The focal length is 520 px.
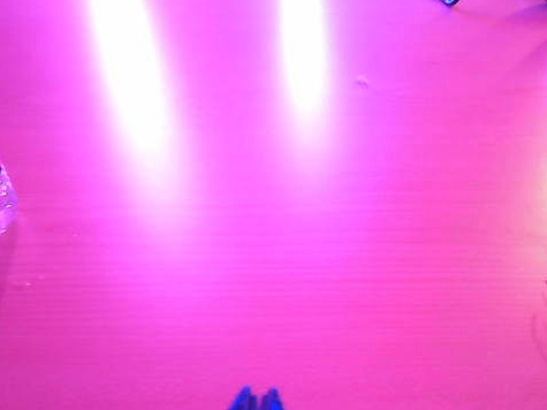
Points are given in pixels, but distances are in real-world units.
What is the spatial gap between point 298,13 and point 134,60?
22.7 centimetres

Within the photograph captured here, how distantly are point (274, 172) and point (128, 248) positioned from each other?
0.379 feet

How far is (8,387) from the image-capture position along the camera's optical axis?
24.6cm

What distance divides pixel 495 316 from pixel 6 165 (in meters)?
0.351

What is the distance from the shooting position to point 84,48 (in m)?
0.594

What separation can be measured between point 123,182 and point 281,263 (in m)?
0.143

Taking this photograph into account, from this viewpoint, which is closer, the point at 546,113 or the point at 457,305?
the point at 457,305

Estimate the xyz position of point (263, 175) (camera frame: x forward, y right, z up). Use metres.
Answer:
(0.374, -0.007, 0.021)

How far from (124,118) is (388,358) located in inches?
12.41

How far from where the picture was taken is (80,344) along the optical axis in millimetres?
262

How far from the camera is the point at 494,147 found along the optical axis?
1.270ft

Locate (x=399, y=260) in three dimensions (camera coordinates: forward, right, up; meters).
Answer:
(0.295, 0.072, -0.032)

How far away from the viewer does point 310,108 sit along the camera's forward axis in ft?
1.490

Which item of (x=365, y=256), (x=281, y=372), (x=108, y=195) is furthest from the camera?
(x=108, y=195)

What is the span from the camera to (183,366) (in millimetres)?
248

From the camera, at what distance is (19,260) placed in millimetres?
316

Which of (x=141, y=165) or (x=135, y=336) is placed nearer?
(x=135, y=336)

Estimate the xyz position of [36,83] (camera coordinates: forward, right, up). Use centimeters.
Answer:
(52.3, -22.7, 11.7)

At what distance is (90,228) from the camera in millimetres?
336

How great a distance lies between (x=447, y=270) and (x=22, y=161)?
31.5 centimetres

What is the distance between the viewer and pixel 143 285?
29.3 centimetres

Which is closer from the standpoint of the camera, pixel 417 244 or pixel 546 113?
pixel 417 244

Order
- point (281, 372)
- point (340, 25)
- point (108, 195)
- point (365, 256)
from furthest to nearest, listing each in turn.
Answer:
point (340, 25) > point (108, 195) > point (365, 256) > point (281, 372)
